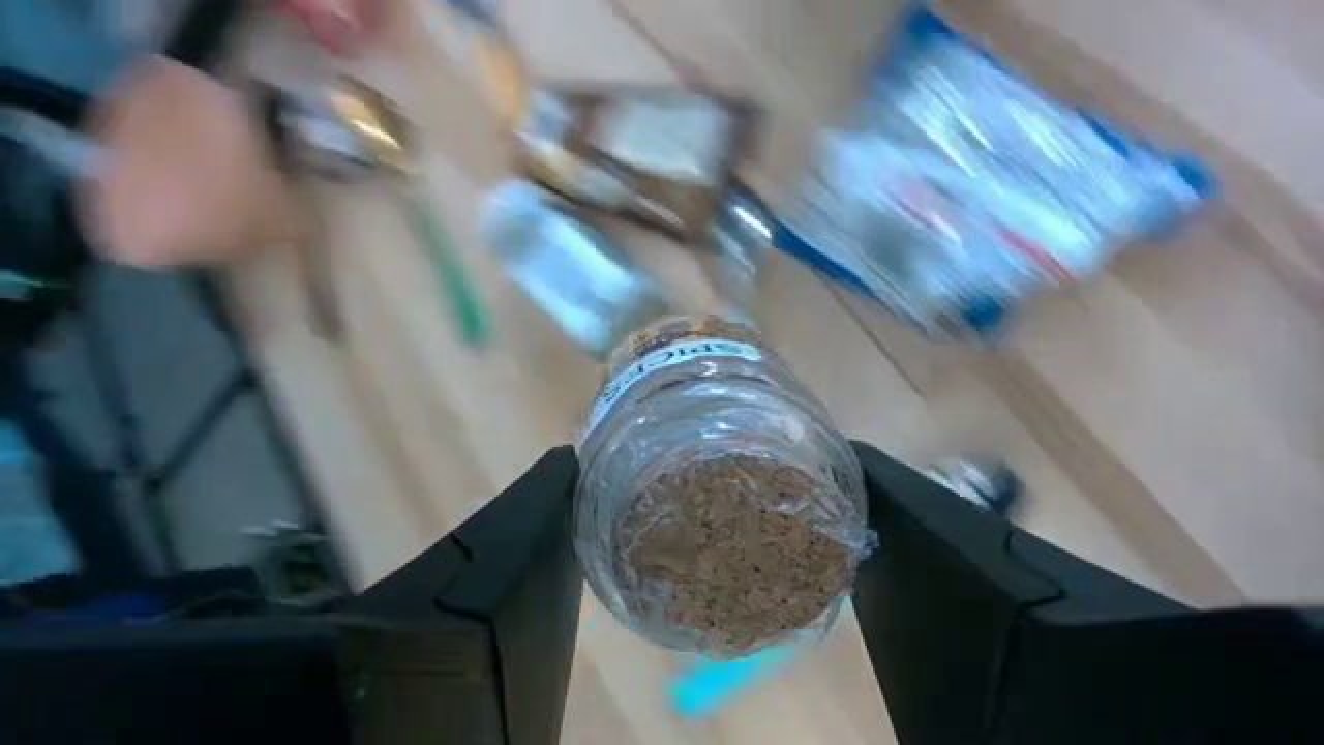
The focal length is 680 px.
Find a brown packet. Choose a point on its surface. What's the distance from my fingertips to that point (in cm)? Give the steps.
Where the fingertips would meet: pixel (724, 482), depth ≈ 10.9 cm
Brown packet: pixel (636, 147), depth ≈ 35.7 cm
Ahead = object depth − fingertip depth = 35.7 − 10.9 = 24.8 cm
Right of the fingertips ≈ -2.3 cm
Down from the fingertips ≈ -13.5 cm
Straight-line distance = √(ahead² + right² + down²) = √(24.8² + (-2.3)² + (-13.5)²) = 28.3 cm
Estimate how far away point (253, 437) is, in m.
1.91
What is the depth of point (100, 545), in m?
2.02
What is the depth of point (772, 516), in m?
0.08
